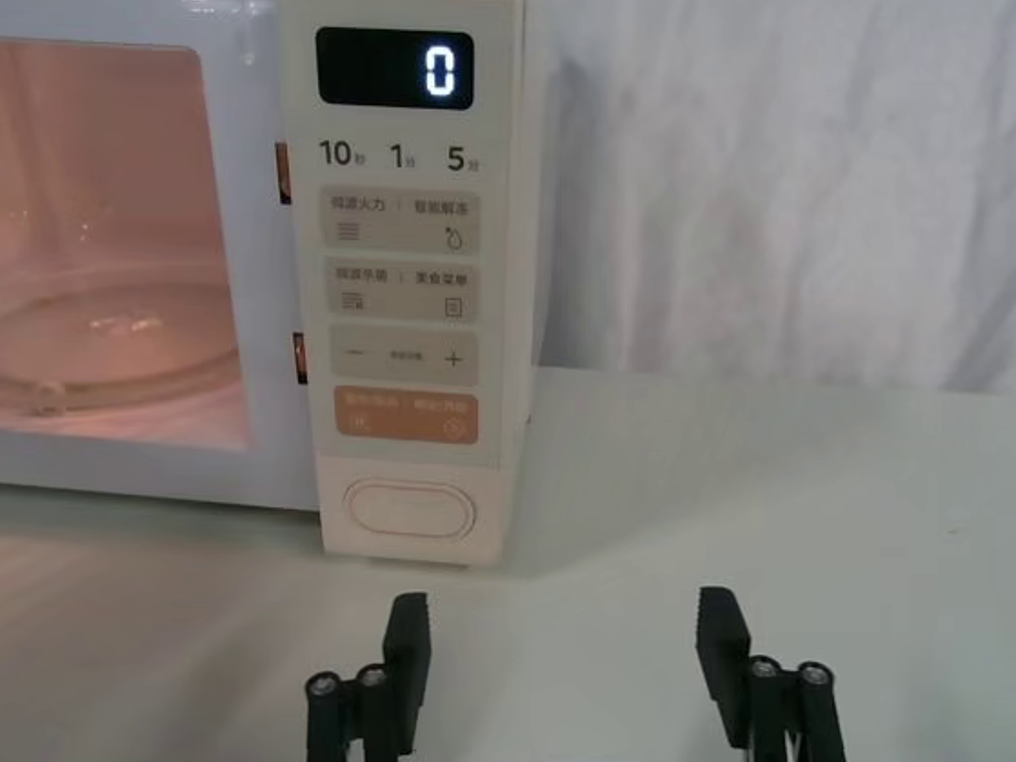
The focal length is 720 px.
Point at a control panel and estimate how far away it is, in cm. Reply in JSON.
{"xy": [411, 511], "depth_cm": 30.8}
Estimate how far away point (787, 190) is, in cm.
56.7
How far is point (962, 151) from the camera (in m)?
0.541
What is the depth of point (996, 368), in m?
0.606
